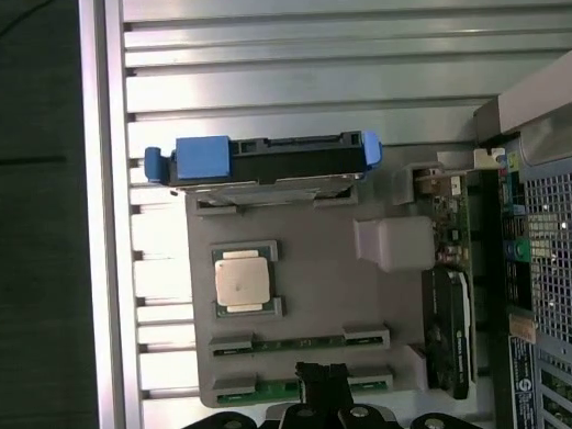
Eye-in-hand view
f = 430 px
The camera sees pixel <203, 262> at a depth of thirty-seven centimetres.
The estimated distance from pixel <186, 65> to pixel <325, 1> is fourteen centimetres.
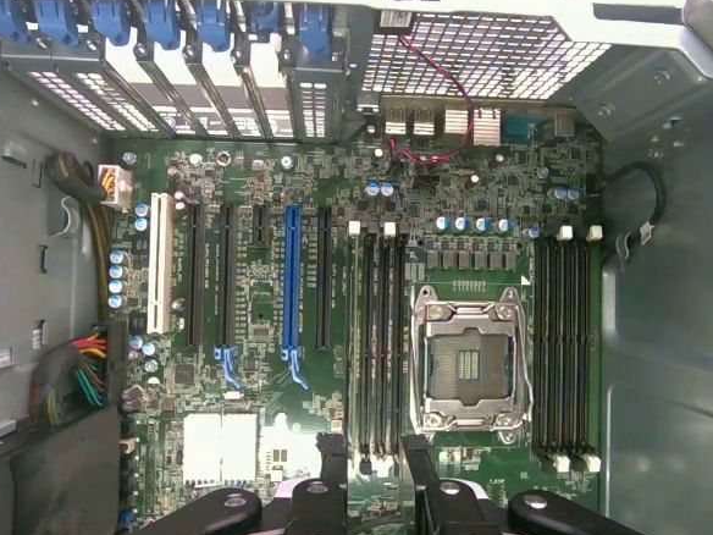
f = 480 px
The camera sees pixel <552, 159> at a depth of thirty-three centimetres.
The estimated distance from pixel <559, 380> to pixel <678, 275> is ten centimetres.
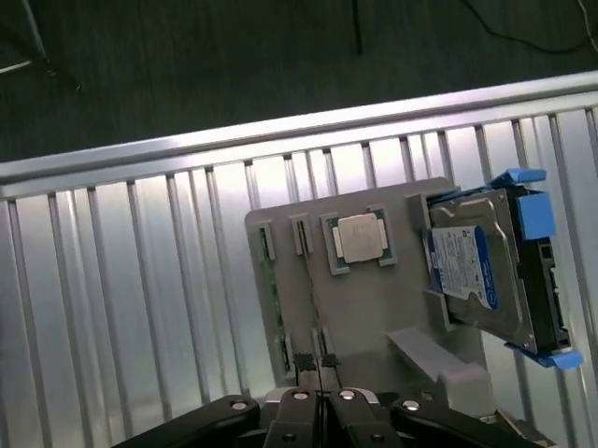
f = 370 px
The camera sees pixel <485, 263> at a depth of twenty-five centimetres.
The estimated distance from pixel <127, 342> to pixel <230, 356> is ten centimetres.
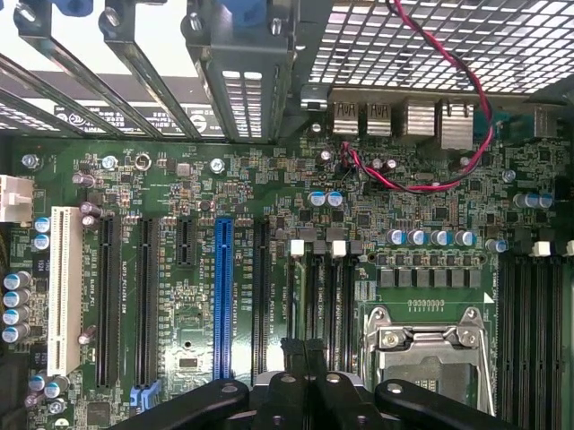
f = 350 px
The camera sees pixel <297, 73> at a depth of fifteen centimetres.
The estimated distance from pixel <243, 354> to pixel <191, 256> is six centimetres.
